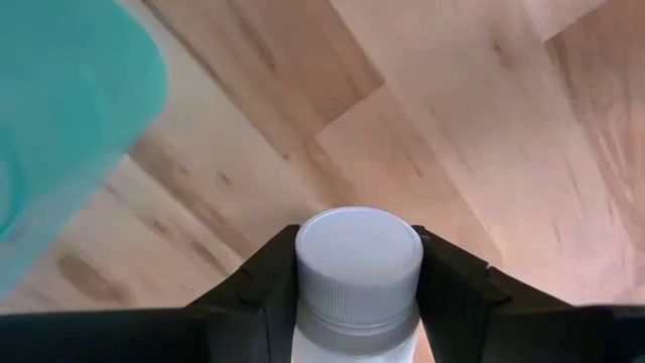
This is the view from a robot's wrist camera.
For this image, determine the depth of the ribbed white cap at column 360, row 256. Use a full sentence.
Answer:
The camera's distance to the ribbed white cap at column 360, row 256 comes out to 8.4 cm.
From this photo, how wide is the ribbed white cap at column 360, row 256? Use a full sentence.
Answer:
A gripper closing on the ribbed white cap at column 360, row 256 needs an opening of about 3.1 cm.
